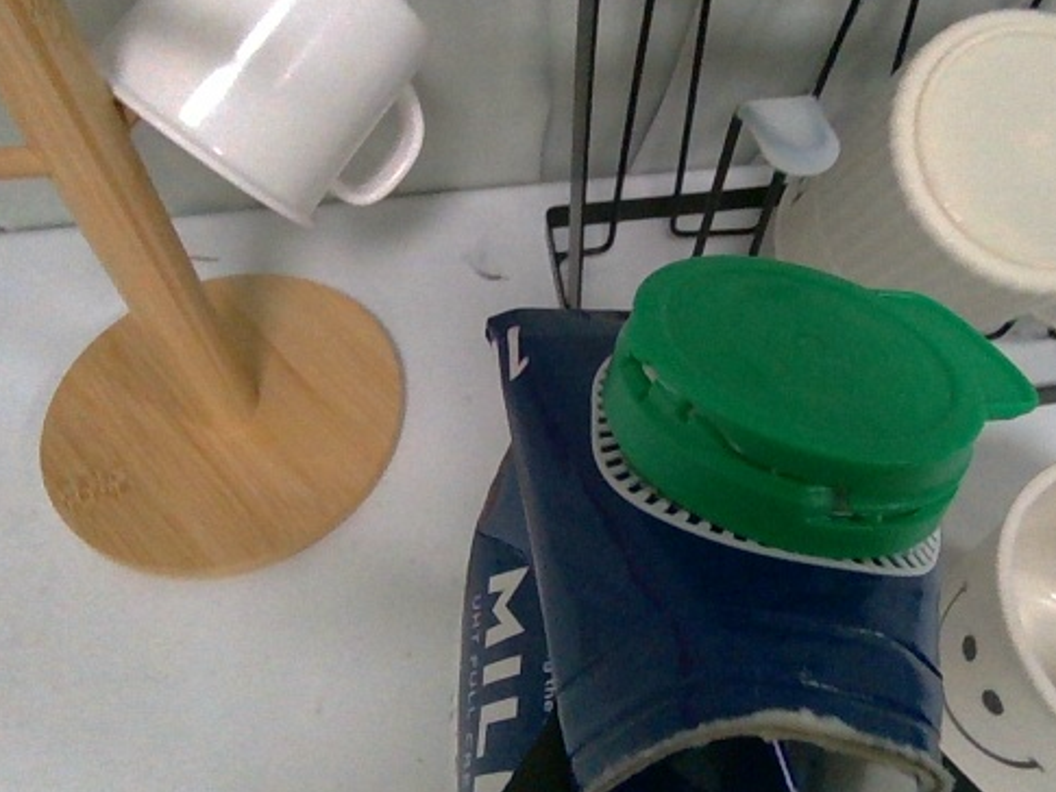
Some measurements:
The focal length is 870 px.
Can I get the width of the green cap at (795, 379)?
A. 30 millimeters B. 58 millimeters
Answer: A. 30 millimeters
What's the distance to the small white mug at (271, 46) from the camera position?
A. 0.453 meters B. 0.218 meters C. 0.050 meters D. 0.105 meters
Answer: B. 0.218 meters
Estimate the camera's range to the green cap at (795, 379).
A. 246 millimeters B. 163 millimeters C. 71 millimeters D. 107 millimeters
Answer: C. 71 millimeters
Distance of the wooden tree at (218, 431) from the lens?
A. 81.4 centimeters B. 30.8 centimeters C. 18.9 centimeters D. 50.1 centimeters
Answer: B. 30.8 centimeters
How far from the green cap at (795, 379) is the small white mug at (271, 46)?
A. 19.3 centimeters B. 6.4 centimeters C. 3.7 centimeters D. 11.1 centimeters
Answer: A. 19.3 centimeters
